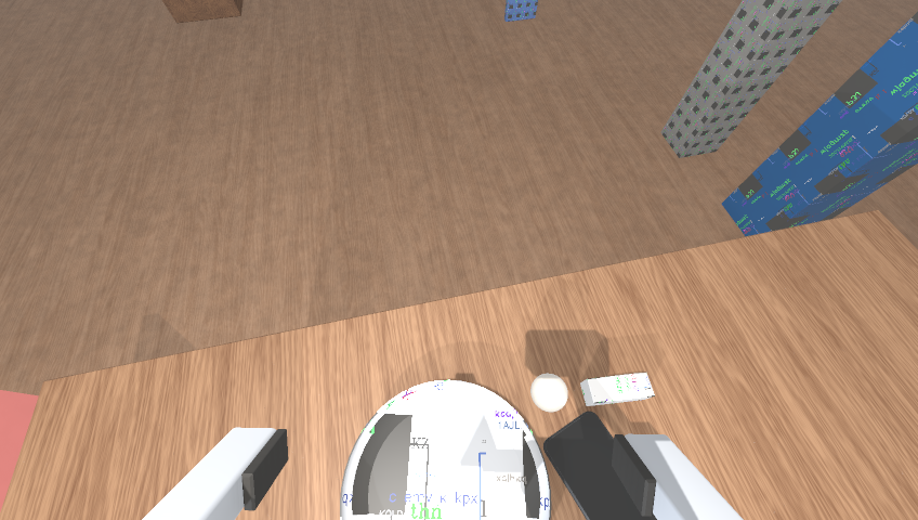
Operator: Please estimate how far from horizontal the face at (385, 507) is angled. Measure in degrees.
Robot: 0
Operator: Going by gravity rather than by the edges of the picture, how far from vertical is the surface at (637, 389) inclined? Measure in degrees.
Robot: 90
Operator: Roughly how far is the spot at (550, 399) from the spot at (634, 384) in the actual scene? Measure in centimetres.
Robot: 10
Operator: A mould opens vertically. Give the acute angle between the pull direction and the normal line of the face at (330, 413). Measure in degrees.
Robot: 0
